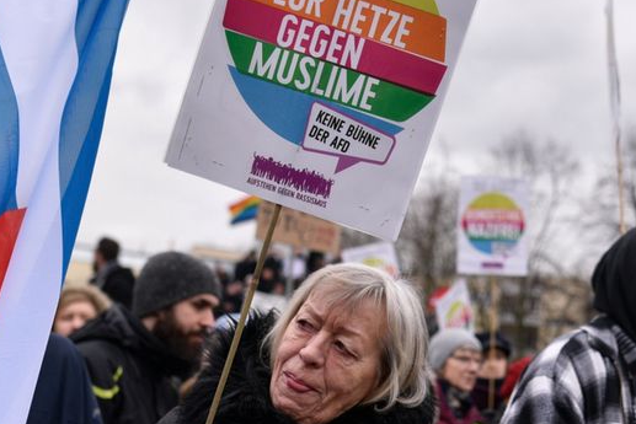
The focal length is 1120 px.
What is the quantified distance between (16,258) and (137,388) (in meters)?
2.31

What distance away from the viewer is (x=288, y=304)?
2517mm

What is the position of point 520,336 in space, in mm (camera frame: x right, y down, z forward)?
(8831, 5410, 47979)

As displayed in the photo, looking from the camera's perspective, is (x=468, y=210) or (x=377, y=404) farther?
(x=468, y=210)

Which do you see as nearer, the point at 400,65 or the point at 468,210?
the point at 400,65

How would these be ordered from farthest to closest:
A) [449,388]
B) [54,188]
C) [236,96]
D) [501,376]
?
[501,376] > [449,388] > [236,96] > [54,188]

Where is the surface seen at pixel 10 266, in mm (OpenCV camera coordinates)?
(-529, 96, 2018)

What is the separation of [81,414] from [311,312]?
45.3 inches

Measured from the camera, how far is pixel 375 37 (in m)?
2.49

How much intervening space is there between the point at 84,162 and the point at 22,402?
1.43ft

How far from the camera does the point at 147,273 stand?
4.36m

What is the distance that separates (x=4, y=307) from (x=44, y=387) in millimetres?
1243

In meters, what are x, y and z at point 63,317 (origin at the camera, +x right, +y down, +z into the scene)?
(-1.13, 0.48, 5.19)

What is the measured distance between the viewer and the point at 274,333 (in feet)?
8.09

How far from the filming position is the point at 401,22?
250 centimetres

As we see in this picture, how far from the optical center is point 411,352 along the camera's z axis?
7.92ft

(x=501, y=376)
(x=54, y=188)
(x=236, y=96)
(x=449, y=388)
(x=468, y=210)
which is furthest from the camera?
(x=468, y=210)

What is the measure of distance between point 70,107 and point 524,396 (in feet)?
4.73

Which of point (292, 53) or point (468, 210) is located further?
point (468, 210)

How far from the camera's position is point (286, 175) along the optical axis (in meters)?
2.45

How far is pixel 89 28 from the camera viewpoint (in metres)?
2.08

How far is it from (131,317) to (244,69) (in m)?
2.11

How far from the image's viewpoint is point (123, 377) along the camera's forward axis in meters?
4.23
